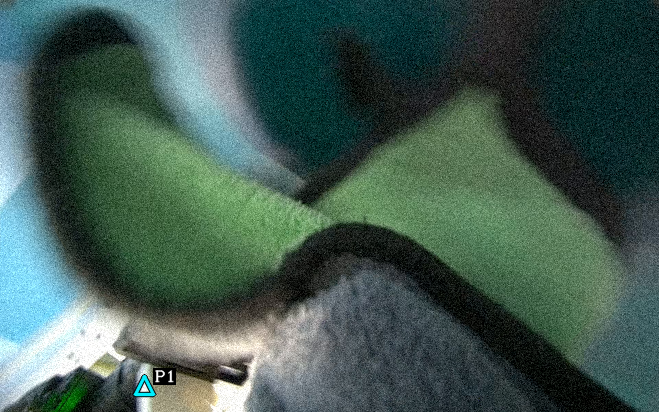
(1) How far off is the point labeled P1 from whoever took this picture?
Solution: About 14 cm from the camera.
